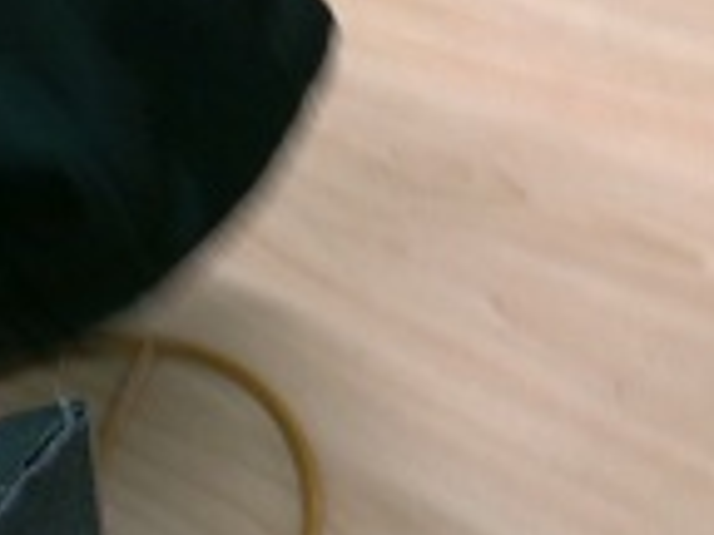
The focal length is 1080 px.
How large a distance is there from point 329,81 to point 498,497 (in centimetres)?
22.7

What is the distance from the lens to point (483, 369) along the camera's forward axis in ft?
1.21

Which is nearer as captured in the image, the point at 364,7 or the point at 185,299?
the point at 185,299

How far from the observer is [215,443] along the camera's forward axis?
1.201 feet

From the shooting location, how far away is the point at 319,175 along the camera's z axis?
0.45 m

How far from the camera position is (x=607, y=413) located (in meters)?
0.35

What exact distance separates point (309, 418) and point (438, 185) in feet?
0.39

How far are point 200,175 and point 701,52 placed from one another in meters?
0.28

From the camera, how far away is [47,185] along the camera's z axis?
241 mm

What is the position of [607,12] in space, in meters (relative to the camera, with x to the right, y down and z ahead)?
(0.115, -0.115, 0.495)

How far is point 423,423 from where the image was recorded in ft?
1.17

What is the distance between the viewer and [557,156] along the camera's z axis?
436mm

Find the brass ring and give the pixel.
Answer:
(270, 532)

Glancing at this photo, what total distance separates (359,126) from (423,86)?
35 millimetres

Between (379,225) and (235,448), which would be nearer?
(235,448)

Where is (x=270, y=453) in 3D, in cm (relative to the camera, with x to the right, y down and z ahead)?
(-2.8, 6.2, 35.9)

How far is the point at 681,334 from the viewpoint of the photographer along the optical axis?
0.36 meters

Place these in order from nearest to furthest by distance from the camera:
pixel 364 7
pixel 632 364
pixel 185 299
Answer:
pixel 632 364, pixel 185 299, pixel 364 7
